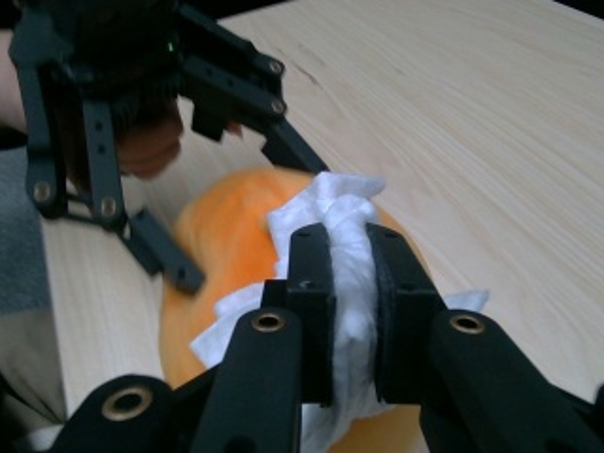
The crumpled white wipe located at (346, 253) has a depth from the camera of 9.3cm.
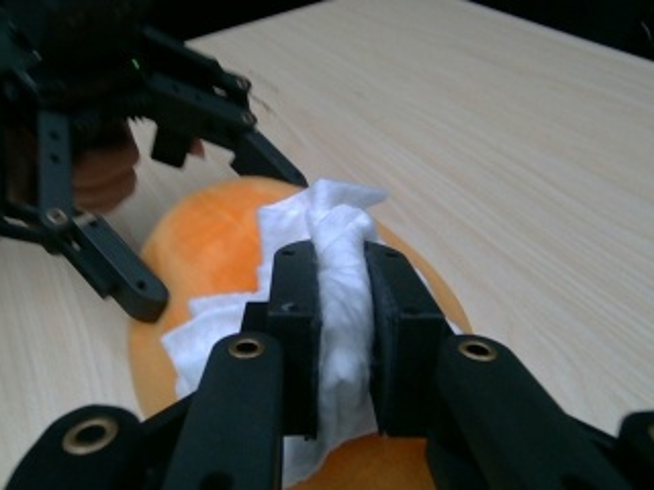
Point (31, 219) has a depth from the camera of 14.4cm.
